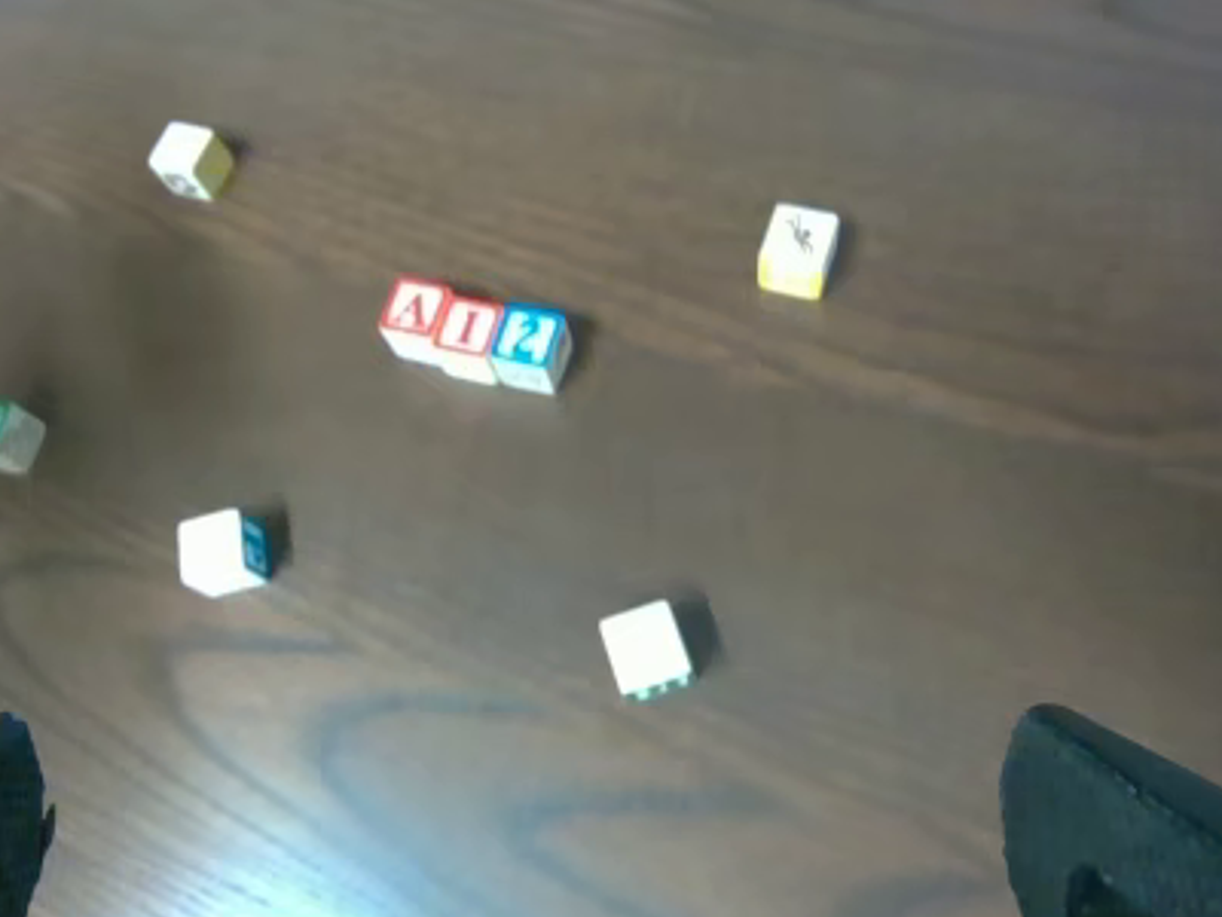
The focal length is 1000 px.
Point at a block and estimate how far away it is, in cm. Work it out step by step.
Location: (187, 157)
Endpoints: (156, 143), (227, 178)
Apparent size = √((227 - 156)² + (178 - 143)²) = 79 px
Physical size ≈ 4.4 cm
Depth = focal length · physical size / apparent size = 1000 · 4.4 / 79 = 55.7 cm
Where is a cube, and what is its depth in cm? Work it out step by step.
Location: (643, 634)
Endpoints: (633, 608), (661, 692)
Apparent size = √((661 - 633)² + (692 - 608)²) = 89 px
Physical size ≈ 3.5 cm
Depth = focal length · physical size / apparent size = 1000 · 3.5 / 89 = 39.3 cm
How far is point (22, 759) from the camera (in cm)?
9.4
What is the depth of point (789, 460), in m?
0.452
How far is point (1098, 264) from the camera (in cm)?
45.6
